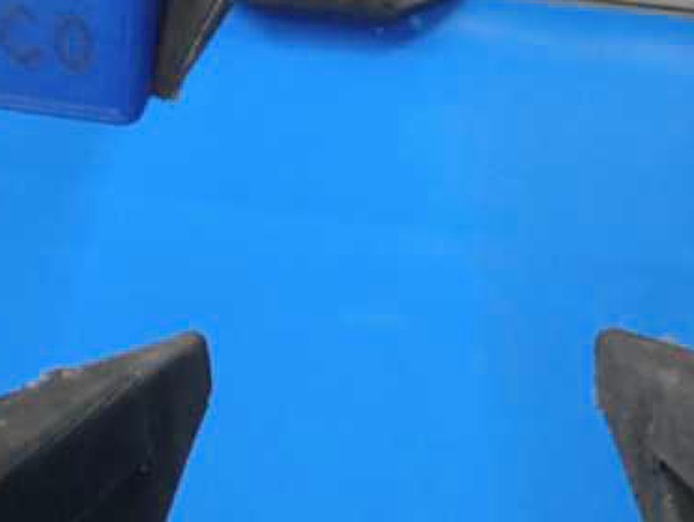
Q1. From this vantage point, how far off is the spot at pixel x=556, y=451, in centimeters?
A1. 49.8 cm

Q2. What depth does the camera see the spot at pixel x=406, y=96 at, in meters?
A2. 0.676 m

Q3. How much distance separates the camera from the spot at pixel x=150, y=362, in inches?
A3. 5.4 in

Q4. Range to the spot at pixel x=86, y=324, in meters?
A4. 0.522 m

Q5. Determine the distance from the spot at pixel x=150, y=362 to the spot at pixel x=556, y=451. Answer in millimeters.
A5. 383 mm

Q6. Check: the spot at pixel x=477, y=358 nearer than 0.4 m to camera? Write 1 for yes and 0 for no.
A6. 0

